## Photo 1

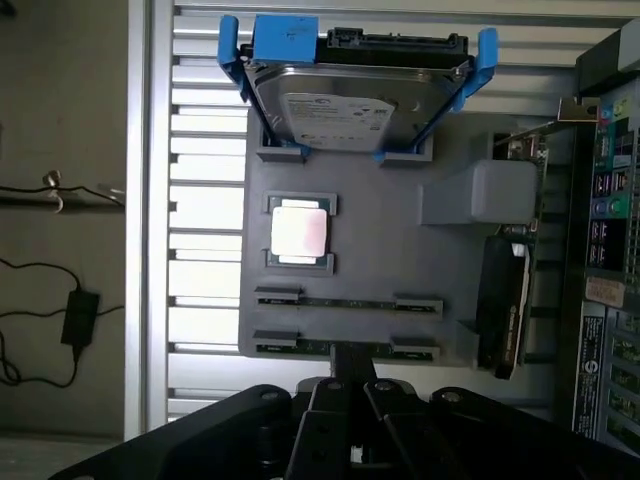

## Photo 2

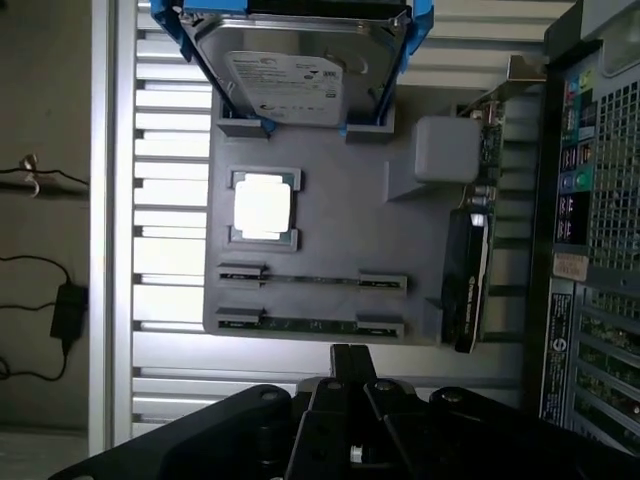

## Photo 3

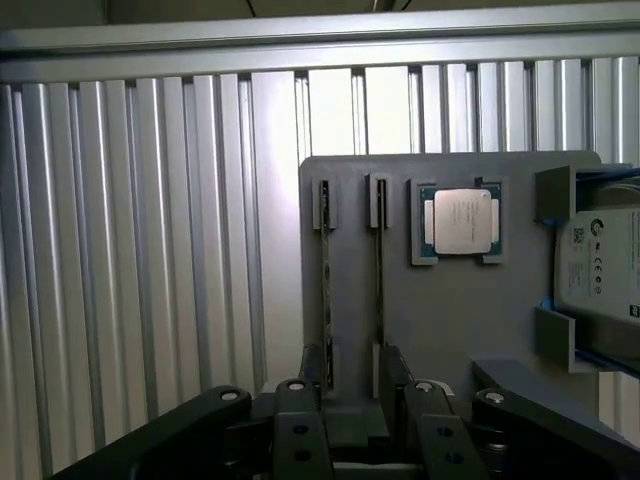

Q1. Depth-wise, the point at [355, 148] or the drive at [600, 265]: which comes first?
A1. the drive at [600, 265]

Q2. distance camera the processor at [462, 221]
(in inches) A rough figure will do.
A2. around 10 inches

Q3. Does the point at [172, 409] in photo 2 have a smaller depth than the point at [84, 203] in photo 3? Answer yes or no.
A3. no

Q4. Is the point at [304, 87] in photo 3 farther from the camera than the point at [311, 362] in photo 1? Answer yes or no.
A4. no

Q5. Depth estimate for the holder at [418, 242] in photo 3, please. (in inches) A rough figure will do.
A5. around 10 inches

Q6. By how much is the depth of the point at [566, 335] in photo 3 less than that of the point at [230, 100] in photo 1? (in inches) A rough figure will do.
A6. 3 inches

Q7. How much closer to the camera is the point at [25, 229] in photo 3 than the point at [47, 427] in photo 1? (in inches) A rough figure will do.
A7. 36 inches

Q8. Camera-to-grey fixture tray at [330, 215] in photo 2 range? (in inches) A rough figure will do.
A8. around 12 inches

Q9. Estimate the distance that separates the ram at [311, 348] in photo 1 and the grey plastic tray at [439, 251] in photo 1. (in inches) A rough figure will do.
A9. around 5 inches

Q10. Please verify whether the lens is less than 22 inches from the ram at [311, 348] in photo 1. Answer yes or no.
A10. yes

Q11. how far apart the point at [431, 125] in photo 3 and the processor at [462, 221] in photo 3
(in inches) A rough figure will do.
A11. around 3 inches

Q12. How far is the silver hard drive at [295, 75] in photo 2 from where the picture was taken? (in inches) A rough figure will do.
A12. around 8 inches

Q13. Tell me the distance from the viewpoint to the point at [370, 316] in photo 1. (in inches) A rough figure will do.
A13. around 13 inches

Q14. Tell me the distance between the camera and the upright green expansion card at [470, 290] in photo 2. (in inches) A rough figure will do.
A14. around 10 inches

